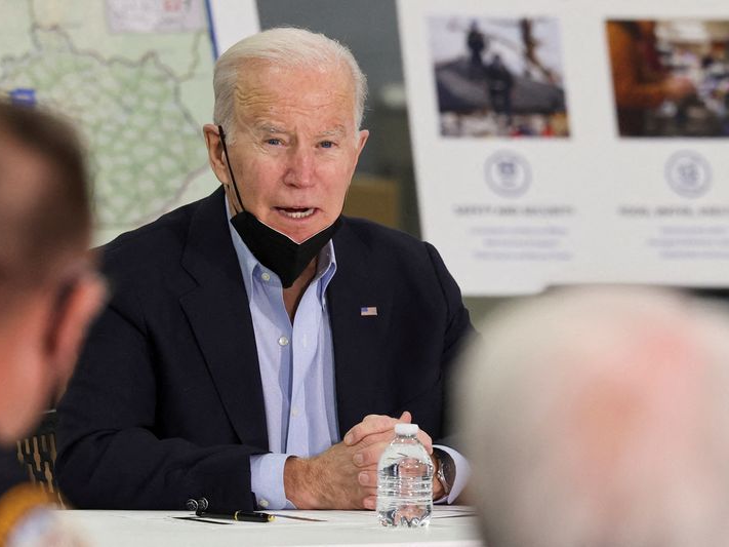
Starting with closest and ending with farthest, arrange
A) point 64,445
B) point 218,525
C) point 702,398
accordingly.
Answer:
1. point 702,398
2. point 218,525
3. point 64,445

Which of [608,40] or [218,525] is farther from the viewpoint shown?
[608,40]

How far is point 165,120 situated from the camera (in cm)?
868

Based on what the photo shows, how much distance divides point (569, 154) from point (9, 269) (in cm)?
817

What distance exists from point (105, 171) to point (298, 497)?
4.20m

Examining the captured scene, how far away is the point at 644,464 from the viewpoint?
1071mm

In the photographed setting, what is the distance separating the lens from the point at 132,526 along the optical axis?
373cm

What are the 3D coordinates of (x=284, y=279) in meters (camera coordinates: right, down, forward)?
(-0.16, 0.01, 5.18)

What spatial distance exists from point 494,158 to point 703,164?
2.94ft

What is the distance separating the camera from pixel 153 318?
4994mm

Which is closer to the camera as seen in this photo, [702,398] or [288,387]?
[702,398]

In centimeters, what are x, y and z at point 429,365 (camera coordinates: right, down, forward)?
(14, 19, 527)

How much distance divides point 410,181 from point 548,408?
8042 millimetres

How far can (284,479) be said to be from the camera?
14.6 ft

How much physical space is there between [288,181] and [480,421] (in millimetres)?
4107

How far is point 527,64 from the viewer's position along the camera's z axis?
367 inches

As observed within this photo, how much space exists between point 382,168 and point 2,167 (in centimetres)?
785

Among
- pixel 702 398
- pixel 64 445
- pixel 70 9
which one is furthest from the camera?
pixel 70 9

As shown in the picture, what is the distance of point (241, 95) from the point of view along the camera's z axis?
5366 millimetres

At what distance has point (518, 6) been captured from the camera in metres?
9.29

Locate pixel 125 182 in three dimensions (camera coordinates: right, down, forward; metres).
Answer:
(-0.82, -0.31, 8.57)

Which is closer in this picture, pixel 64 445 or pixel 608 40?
pixel 64 445

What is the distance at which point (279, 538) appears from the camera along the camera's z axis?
3406 millimetres
